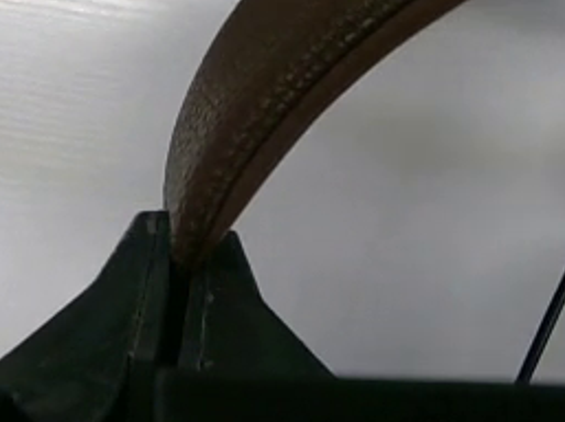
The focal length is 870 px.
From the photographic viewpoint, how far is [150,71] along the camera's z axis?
0.990 feet

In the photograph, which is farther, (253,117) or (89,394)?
(253,117)

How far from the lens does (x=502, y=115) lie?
1.056 ft

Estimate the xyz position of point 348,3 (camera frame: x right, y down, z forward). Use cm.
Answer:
(0.8, -2.5, 10.4)

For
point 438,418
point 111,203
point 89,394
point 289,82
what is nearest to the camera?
point 438,418

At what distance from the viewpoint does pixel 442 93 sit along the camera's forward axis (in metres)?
0.317

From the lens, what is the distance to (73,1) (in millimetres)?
293

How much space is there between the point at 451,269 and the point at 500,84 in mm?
71

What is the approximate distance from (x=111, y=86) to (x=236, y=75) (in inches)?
7.75

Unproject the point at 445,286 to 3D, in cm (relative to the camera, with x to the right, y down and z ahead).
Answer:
(6.1, 2.8, 33.4)

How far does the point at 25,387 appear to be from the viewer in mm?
77

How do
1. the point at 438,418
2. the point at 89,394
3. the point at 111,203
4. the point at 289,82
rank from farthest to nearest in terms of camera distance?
the point at 111,203 → the point at 289,82 → the point at 89,394 → the point at 438,418

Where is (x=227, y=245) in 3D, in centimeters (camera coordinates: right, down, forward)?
(-0.8, 0.5, 12.9)

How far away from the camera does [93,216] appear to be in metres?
0.311

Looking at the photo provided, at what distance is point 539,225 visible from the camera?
333 mm

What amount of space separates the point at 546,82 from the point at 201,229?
0.776 ft

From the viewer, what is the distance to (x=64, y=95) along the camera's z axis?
300 mm

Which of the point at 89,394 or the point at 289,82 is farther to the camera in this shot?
the point at 289,82

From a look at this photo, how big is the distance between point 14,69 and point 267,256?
0.113 meters

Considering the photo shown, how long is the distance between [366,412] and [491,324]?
31.6 cm

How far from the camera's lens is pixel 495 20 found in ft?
1.030
